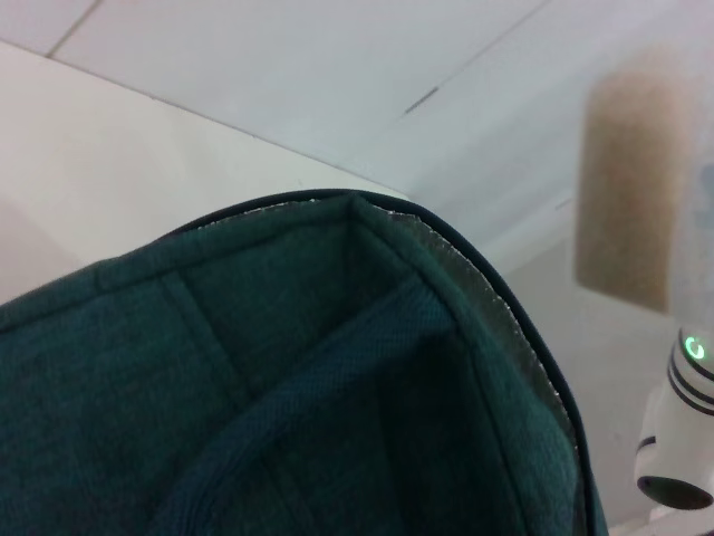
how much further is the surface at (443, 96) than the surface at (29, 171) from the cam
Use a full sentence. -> The surface at (443, 96) sits deeper in the scene than the surface at (29, 171), by 33.3 cm.
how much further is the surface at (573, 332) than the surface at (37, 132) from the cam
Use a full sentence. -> The surface at (573, 332) sits deeper in the scene than the surface at (37, 132), by 121.5 cm.
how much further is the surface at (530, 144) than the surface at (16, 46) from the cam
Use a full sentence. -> The surface at (530, 144) sits deeper in the scene than the surface at (16, 46), by 53.8 cm.
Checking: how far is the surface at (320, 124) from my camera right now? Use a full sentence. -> Looking through the camera, the surface at (320, 124) is about 67.8 cm away.
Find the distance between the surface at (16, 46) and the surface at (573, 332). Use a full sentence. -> The estimated distance from the surface at (573, 332) to the surface at (16, 46) is 144.4 cm.
